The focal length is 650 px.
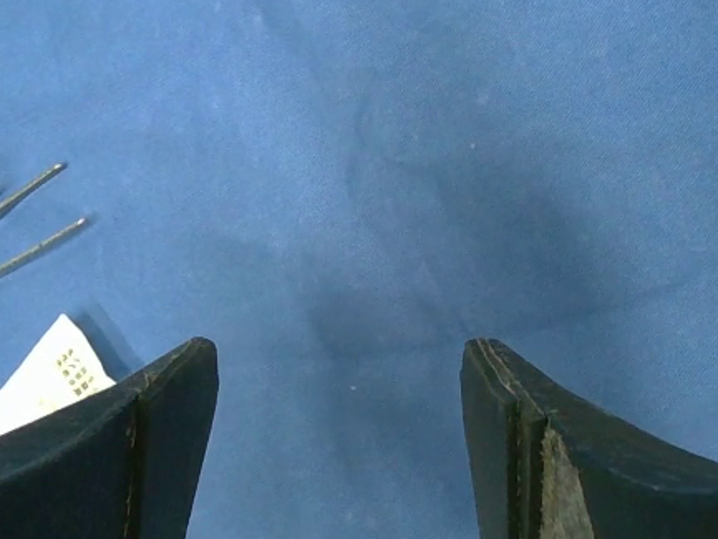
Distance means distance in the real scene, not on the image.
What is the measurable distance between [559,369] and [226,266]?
101 millimetres

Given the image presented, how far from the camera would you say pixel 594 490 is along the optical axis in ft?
0.219

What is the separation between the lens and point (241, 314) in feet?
0.647

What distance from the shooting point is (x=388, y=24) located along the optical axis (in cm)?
18.0

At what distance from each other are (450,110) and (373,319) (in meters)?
0.062

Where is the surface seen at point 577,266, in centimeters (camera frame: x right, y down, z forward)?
(5.8, -0.1, 17.1)

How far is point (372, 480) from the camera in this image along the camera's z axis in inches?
7.46

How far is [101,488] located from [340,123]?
4.99 inches

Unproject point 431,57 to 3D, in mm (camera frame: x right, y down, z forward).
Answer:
(20, -58, 178)

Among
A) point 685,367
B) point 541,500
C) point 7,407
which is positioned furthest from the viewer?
point 7,407

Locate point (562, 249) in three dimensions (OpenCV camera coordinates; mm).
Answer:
(54, -5, 172)

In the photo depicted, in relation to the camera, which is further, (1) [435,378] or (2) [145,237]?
(2) [145,237]

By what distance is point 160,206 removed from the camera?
20.2 centimetres

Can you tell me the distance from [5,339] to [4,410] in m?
0.024

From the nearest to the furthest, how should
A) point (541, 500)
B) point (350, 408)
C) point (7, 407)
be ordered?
point (541, 500) < point (350, 408) < point (7, 407)

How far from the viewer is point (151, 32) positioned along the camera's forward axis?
0.199 metres

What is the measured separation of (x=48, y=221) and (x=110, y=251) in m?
0.025

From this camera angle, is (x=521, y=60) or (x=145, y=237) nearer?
(x=521, y=60)

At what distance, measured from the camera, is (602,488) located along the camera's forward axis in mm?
65

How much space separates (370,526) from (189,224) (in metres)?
0.105

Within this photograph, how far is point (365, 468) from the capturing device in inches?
7.47

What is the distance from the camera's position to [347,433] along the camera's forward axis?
191 mm

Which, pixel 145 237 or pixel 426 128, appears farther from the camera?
pixel 145 237
